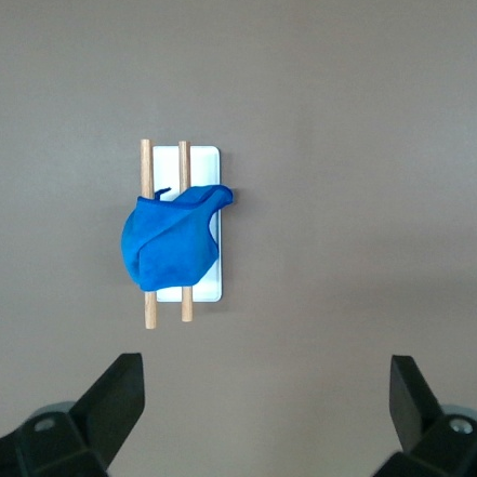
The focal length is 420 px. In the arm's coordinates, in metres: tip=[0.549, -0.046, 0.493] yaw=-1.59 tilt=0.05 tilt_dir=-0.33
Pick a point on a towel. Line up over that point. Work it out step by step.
Towel: at (170, 246)
Spot straight below the gripper: (282, 250)
Error right in the picture: about -0.139 m
Error up in the picture: about 0.021 m
Picture right, in the arm's axes = (cos(yaw), sin(yaw)) = (cos(-1.59), sin(-1.59)) = (-0.019, -1.000)
Picture up, in the arm's axes = (-sin(yaw), cos(yaw)) = (1.000, -0.019)
Move = error right * picture right + error up * picture up = -0.139 * (-0.019, -1.000) + 0.021 * (1.000, -0.019) = (0.024, 0.139) m
Goal = tip + move = (0.549, -0.046) + (0.024, 0.139) = (0.573, 0.093) m
Distance to move = sqrt(0.024^2 + 0.139^2) = 0.141 m
Lined up to begin with (within 0.02 m)? 0.141 >= 0.02, so no
